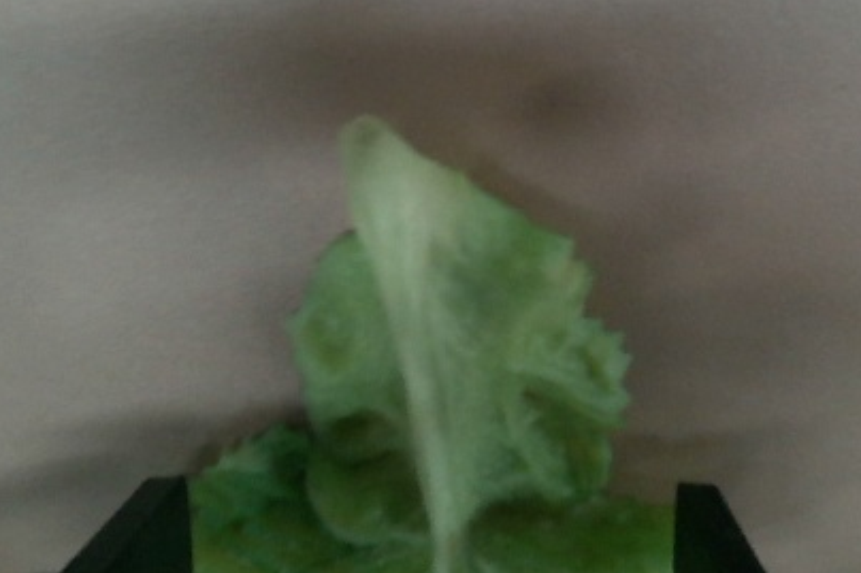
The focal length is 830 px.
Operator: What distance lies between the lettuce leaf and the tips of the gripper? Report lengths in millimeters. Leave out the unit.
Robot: 13
